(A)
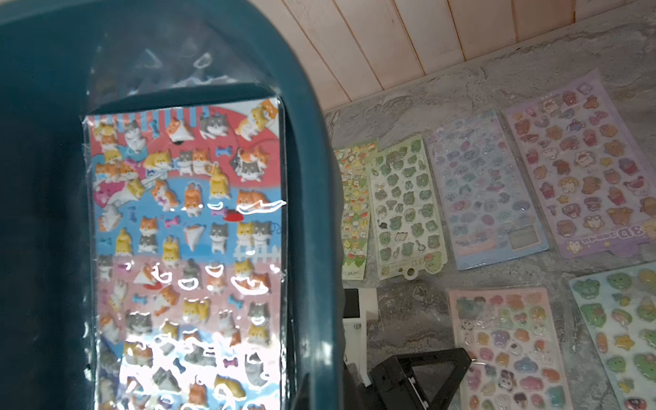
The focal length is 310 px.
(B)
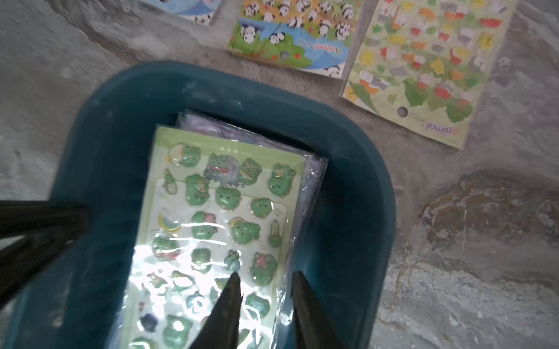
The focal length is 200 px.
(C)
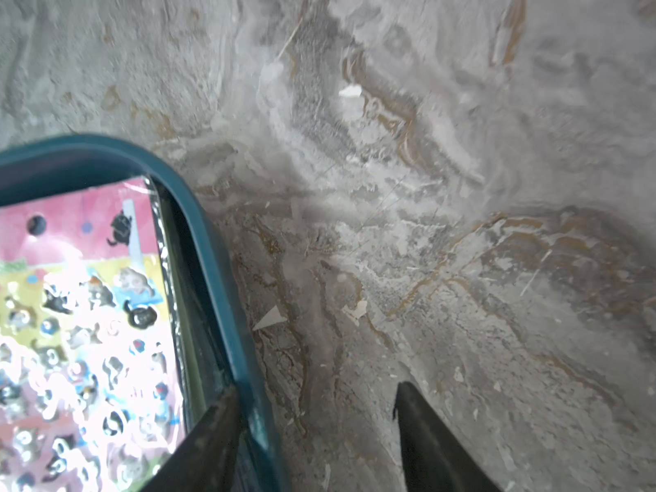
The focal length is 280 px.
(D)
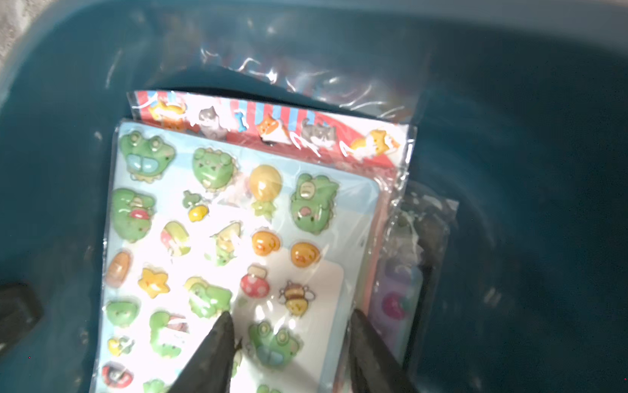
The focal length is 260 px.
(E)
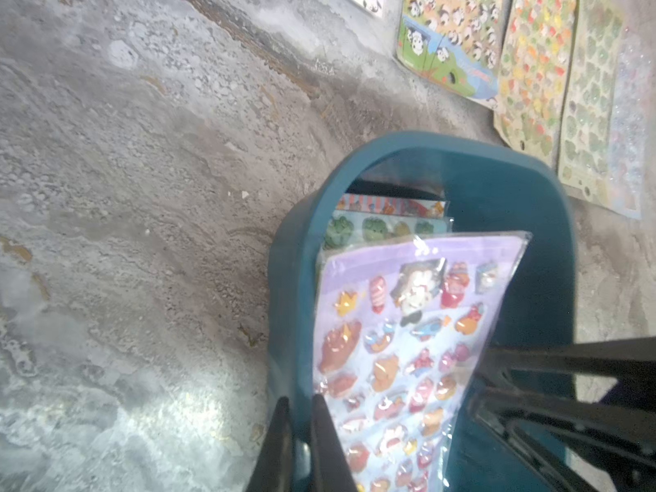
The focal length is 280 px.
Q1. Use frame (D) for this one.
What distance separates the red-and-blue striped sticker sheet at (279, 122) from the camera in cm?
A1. Depth: 8.4 centimetres.

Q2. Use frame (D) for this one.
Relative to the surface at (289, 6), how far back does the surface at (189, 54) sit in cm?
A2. The surface at (189, 54) is 2.0 centimetres farther back.

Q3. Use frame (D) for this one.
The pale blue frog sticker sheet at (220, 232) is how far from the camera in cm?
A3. Around 9.0 centimetres.

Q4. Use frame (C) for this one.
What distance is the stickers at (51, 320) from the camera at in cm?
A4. Its depth is about 11.1 centimetres.

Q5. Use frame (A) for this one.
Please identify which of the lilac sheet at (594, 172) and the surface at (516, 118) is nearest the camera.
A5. The lilac sheet at (594, 172) is closer.

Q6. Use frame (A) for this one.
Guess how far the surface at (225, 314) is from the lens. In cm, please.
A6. The surface at (225, 314) sits about 13.0 centimetres away.

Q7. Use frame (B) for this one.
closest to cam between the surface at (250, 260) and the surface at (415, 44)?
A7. Going with the surface at (250, 260).

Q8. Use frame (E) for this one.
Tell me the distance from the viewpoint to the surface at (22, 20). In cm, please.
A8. About 8.9 centimetres from the camera.

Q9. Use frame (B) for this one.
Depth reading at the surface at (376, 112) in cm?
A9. The camera is 15.3 centimetres from the surface at (376, 112).

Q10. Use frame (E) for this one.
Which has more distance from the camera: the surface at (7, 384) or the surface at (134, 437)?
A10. The surface at (134, 437) is the more distant one.

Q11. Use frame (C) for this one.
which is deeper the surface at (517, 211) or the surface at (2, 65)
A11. Probably the surface at (2, 65).

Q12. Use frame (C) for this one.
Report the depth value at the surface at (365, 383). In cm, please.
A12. I'd estimate 15.2 centimetres.

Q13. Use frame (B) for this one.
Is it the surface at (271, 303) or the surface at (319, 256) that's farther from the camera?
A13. My answer is the surface at (319, 256).

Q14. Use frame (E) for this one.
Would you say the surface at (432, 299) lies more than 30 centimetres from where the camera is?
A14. no

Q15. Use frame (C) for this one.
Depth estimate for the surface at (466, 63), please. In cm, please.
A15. That's 15.7 centimetres.

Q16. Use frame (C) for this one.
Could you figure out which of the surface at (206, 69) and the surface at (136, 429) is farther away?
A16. The farther one is the surface at (206, 69).

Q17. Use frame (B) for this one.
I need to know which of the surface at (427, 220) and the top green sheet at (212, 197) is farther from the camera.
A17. The more distant is the surface at (427, 220).

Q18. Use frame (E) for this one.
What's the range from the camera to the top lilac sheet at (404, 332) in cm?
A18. Somewhere near 12.3 centimetres.

